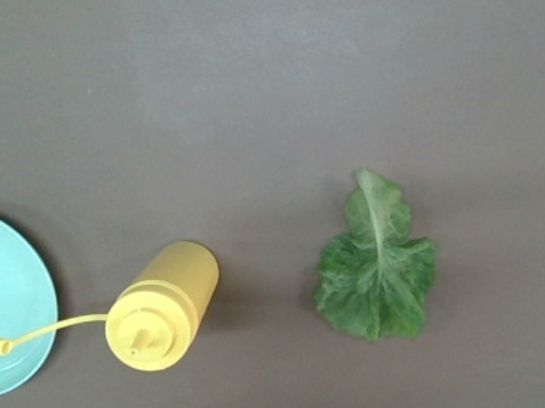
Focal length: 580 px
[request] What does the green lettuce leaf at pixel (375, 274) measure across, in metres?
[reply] 0.105m
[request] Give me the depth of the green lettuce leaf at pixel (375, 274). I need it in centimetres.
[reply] 55.0cm
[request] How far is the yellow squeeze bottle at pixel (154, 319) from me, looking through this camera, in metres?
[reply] 0.399m
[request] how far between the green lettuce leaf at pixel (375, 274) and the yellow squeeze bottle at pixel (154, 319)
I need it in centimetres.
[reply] 23.2cm
